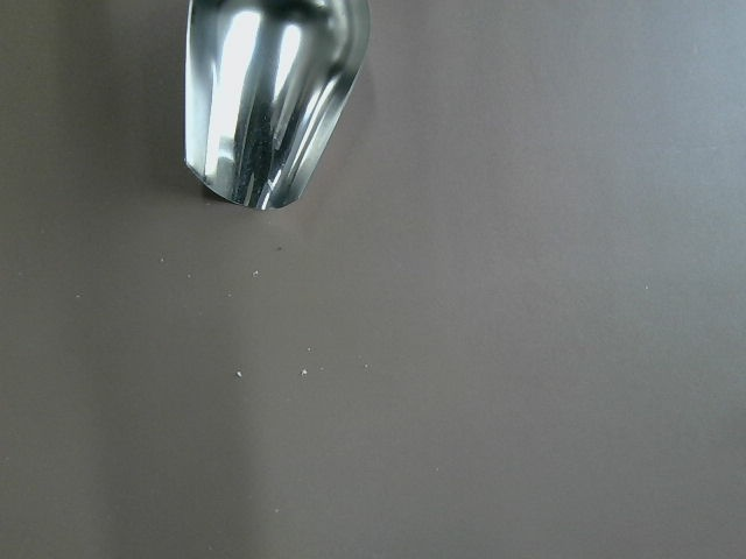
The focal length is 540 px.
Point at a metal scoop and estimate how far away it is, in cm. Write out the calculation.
Pixel: (273, 93)
Edges: (184, 105), (345, 105)
Size in the image = 345 - 184 = 161 px
Real size ≈ 8.8 cm
Distance = focal length · real size / size in the image = 540 · 8.8 / 161 = 29.5 cm
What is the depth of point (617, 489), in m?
0.343
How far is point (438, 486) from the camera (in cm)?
33.6
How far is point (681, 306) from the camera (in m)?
0.343
